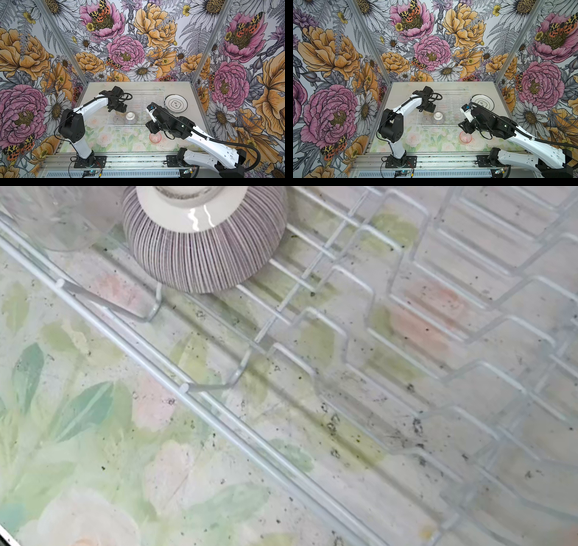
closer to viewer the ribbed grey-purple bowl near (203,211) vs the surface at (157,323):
ribbed grey-purple bowl near (203,211)
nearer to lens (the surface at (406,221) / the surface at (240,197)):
surface at (240,197)
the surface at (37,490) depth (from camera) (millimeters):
318
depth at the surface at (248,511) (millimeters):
319
